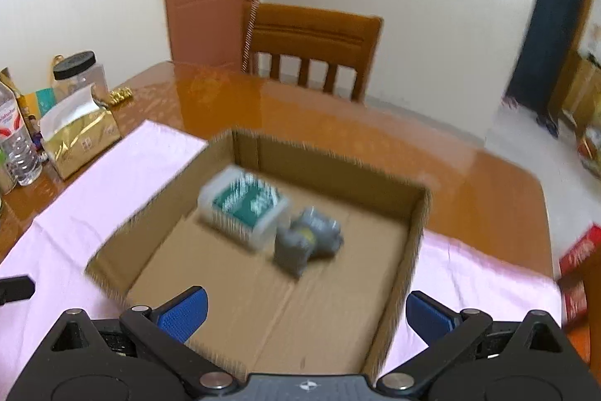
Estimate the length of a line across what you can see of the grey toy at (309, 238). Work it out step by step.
Actual size ≈ 7.1 cm
Opposite edges: (275, 262), (336, 221)
Size in the image = √((336 - 275)² + (262 - 221)²) = 73 px
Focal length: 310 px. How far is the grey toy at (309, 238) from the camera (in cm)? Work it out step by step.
Distance from the camera = focal length · actual size / size in the image = 310 · 7.1 / 73 = 30.2 cm
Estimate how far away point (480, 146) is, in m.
1.87
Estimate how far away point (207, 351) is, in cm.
24.6
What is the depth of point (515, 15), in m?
1.17
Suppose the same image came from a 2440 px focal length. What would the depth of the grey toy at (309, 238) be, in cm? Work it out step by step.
Distance from the camera = focal length · actual size / size in the image = 2440 · 7.1 / 73 = 237.3 cm
